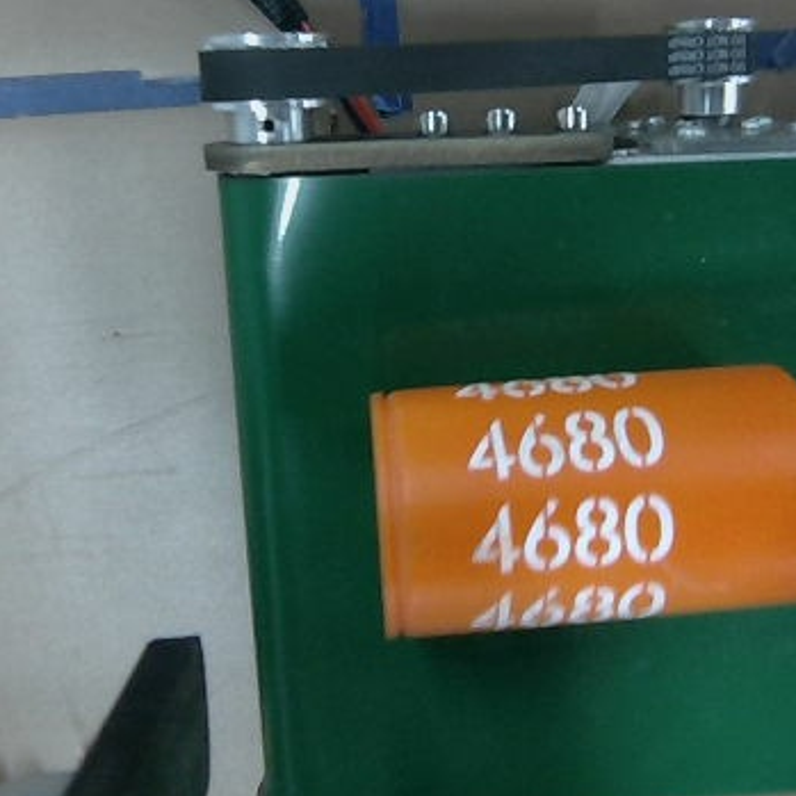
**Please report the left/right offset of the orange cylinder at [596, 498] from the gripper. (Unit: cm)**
right 1.5

